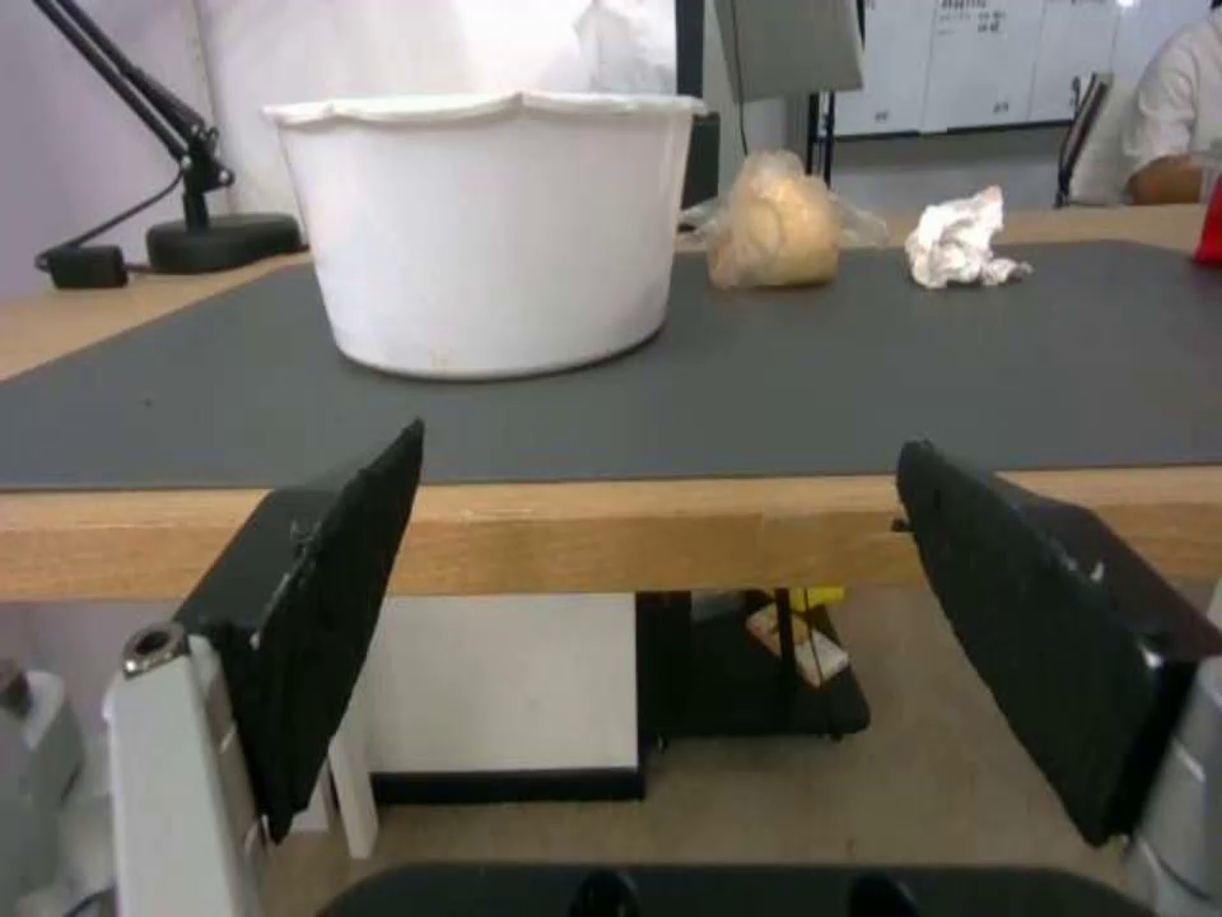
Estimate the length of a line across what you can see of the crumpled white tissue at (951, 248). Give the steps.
True size ~ 6.7 cm
Endpoints: (906, 263), (997, 234)
Size in pixels = sqrt((997 - 906)**2 + (263 - 234)**2) = 96 px
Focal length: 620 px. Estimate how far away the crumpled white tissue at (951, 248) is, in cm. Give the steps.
Depth = focal length * true size / size in pixels = 620 * 6.7 / 96 = 43.3 cm
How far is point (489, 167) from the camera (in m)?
0.256
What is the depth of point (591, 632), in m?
1.039
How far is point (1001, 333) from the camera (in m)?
0.343
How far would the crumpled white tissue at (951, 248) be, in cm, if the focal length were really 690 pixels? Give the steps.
Depth = focal length * true size / size in pixels = 690 * 6.7 / 96 = 48.2 cm
